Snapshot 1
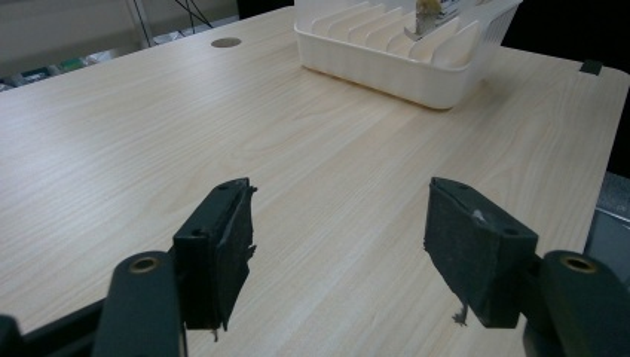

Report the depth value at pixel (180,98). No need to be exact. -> 39 cm, roughly.
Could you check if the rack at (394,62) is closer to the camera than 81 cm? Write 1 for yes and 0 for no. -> 1
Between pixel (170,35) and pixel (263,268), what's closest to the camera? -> Pixel (263,268) is in front.
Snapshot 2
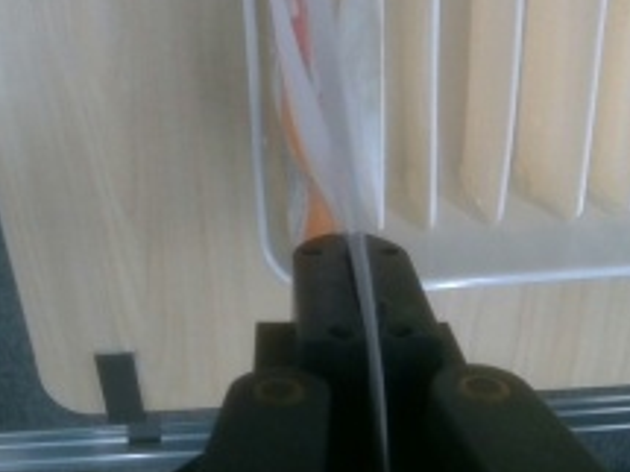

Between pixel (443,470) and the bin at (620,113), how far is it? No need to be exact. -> Estimated: 25 cm.
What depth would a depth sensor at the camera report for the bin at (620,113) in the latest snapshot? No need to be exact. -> It's about 28 cm away.
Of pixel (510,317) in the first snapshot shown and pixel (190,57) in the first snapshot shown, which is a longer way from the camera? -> Pixel (190,57) in the first snapshot shown is further away.
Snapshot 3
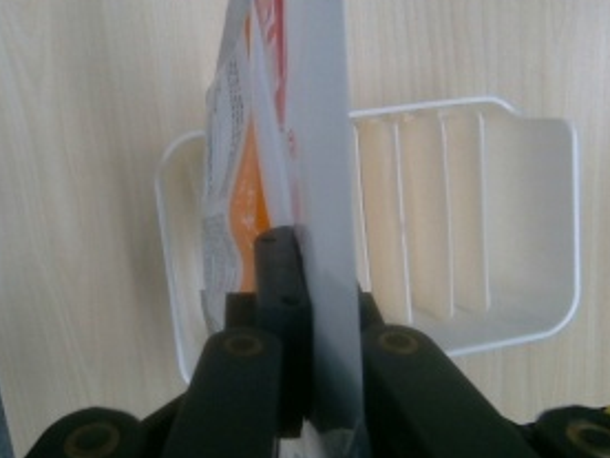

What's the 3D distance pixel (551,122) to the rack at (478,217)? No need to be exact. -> My estimate is 8 cm.
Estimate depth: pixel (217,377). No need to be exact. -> Estimated at 7 cm.
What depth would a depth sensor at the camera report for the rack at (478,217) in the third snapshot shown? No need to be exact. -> I'd estimate 34 cm.
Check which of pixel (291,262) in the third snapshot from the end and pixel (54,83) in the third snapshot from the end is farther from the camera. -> Pixel (54,83) in the third snapshot from the end is the more distant one.
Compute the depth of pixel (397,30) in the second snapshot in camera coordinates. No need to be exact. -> Around 27 cm.
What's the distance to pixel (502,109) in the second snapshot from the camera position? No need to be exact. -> Estimated at 27 cm.
